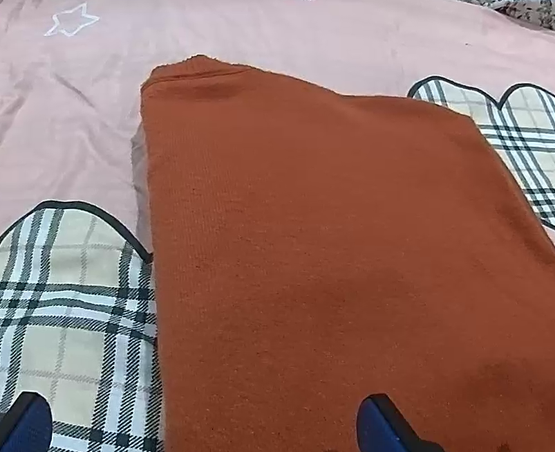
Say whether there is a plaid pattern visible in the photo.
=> Yes, there is a plaid pattern visible.
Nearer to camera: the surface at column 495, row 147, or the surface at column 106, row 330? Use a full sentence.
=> In the depth comparison of the surface at column 495, row 147 and the surface at column 106, row 330, the closer one is the surface at column 106, row 330.
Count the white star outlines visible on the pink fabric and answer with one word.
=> One
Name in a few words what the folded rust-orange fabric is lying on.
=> A pink sheet with plaid shapes
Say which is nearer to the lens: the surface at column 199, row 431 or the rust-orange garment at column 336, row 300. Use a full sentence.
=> Comparing the surface at column 199, row 431 with the rust-orange garment at column 336, row 300, the nearer to the camera is the surface at column 199, row 431.
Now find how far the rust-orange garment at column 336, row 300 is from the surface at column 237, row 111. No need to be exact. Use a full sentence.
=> The Euclidean distance from the surface at column 237, row 111 to the rust-orange garment at column 336, row 300 measures 5 inches.
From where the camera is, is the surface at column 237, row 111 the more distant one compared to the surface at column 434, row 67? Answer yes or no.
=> no
